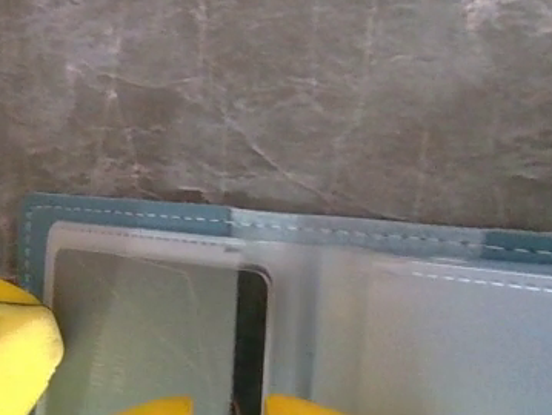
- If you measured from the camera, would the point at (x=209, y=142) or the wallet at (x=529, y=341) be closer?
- the wallet at (x=529, y=341)
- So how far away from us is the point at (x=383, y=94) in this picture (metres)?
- 0.099 metres
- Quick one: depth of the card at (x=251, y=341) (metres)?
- 0.111 metres
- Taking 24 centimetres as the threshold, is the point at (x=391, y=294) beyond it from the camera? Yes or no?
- no
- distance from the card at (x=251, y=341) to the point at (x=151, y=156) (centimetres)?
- 4.2 centimetres
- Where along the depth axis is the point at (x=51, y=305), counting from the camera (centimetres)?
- 13.5 centimetres
